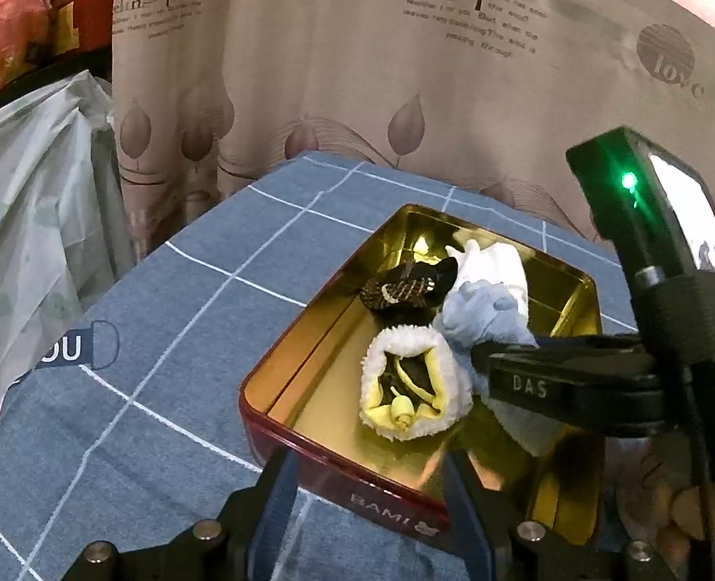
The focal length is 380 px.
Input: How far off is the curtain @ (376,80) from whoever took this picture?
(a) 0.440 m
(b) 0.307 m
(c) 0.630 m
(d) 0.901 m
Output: a
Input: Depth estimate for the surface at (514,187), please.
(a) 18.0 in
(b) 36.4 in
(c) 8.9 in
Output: a
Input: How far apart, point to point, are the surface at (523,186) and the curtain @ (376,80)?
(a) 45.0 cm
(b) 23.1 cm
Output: b
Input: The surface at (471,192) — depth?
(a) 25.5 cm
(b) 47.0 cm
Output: b
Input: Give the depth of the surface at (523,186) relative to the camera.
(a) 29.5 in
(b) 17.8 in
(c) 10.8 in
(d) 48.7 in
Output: b
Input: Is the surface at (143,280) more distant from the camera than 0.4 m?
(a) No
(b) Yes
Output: a
